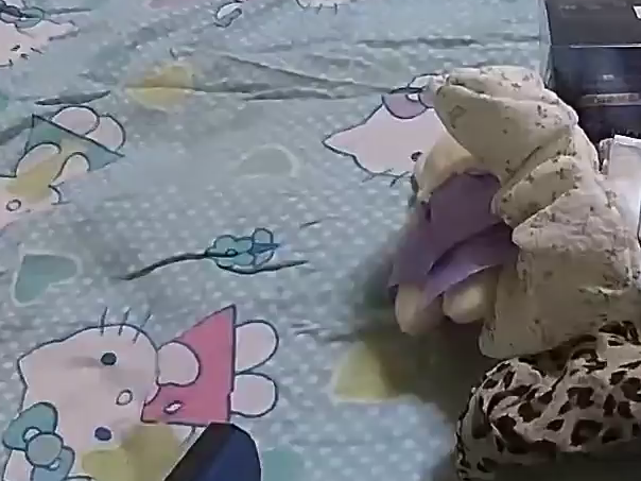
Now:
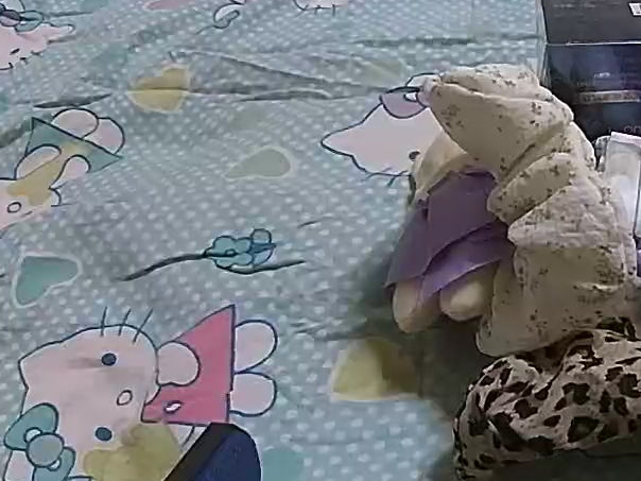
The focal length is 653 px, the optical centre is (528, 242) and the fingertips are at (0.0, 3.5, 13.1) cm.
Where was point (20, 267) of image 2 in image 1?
[20, 265]
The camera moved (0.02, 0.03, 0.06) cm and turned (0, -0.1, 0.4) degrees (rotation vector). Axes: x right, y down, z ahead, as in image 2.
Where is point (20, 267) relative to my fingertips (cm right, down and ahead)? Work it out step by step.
Match in image 1: (20, 265)
Lens distortion: too large to triangulate
Depth by eye: about 21.5 cm
Right of the camera: about -21.6 cm
Down from the camera: about 1.0 cm
From the fingertips = (right, down, depth) - fingertips = (-21.6, 1.0, 21.5) - (0.0, 3.5, 13.1) = (-21.6, -2.5, 8.4) cm
Is that point where the fingertips would close? no
